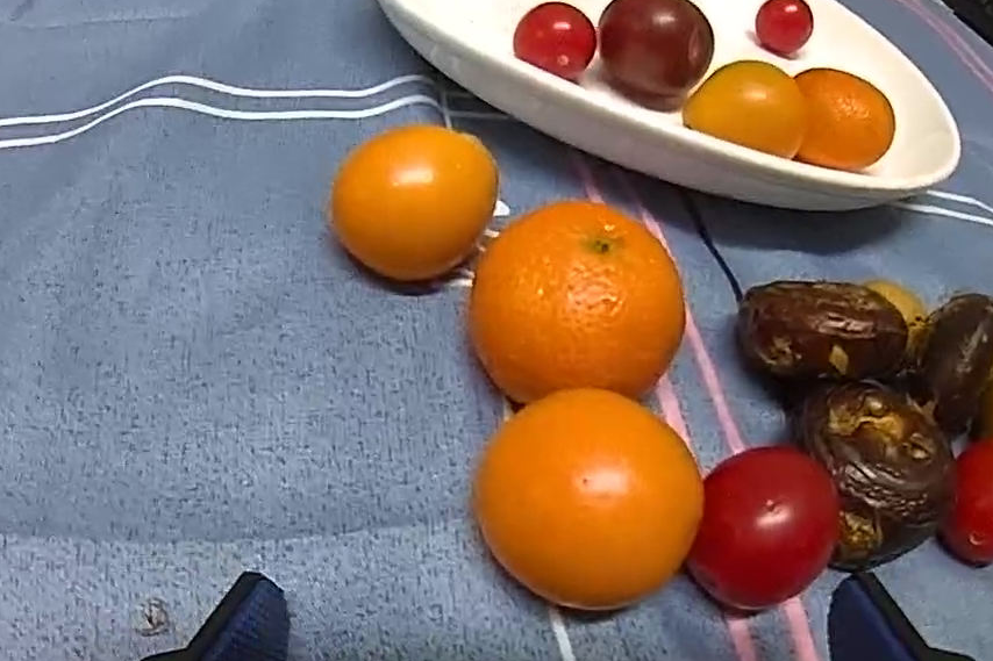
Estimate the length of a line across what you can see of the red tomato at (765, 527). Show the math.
Actual size ≈ 3.3 cm
Opposite edges: (745, 614), (785, 447)
Apparent size = √((785 - 745)² + (614 - 447)²) = 172 px
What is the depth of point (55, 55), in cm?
19.5
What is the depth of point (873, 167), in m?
0.251
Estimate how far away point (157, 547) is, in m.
0.114
